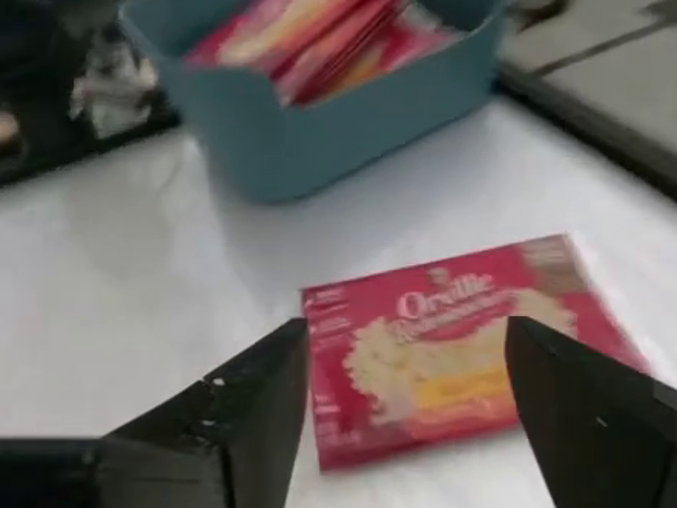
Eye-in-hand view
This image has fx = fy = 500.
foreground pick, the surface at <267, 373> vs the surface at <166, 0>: The surface at <267, 373>.
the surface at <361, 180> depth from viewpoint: 37 cm.
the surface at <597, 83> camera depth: 196 cm.
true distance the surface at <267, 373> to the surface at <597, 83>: 228 cm.
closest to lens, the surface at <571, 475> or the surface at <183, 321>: The surface at <571, 475>.
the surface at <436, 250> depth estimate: 31 cm.
